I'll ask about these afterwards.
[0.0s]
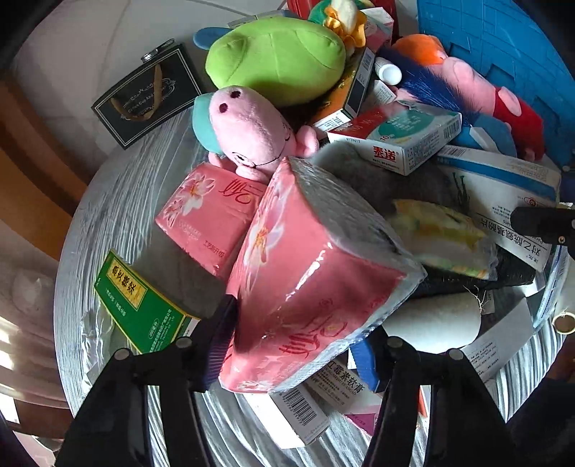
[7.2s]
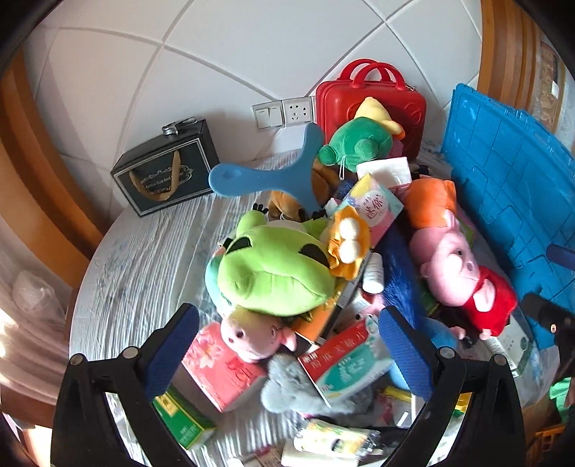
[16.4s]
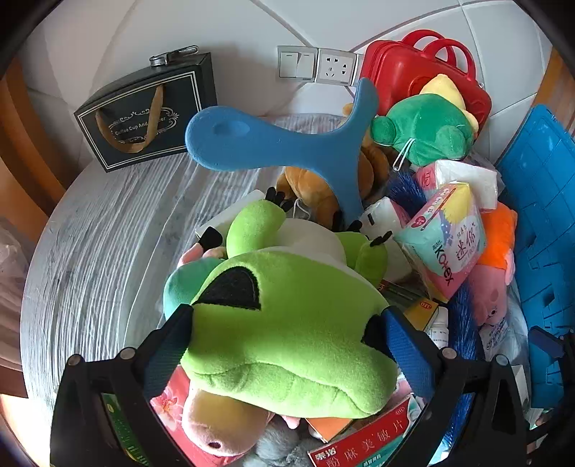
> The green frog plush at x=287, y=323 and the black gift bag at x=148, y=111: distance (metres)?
0.409 m.
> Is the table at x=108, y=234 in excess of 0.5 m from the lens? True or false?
False.
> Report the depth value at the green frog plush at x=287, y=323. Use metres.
0.090 m.
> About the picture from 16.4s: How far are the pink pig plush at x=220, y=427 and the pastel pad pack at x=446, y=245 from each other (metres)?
0.200 m.
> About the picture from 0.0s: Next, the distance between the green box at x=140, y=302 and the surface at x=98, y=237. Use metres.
0.282 m.
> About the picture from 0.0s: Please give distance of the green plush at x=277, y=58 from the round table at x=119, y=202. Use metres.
0.380 m.
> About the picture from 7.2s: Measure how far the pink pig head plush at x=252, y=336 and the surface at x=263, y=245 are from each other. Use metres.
0.103 m.
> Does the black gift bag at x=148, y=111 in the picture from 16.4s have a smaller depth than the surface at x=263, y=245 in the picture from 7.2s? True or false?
False.
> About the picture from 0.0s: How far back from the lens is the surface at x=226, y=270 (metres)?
0.165 m.
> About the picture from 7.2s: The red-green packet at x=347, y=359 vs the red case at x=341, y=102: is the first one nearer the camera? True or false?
True.
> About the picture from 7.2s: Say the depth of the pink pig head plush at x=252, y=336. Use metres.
0.230 m.
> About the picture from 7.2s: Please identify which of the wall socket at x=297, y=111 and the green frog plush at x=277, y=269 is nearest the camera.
The green frog plush.
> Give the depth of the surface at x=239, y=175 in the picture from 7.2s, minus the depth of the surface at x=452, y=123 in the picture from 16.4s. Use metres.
0.158 m.
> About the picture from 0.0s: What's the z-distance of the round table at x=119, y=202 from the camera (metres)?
0.332 m.
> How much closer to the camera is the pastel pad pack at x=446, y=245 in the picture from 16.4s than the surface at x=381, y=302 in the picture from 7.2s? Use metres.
0.135 m.
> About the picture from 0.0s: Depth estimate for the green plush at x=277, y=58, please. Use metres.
0.137 m.
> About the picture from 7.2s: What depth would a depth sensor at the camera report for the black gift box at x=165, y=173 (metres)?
0.482 m.
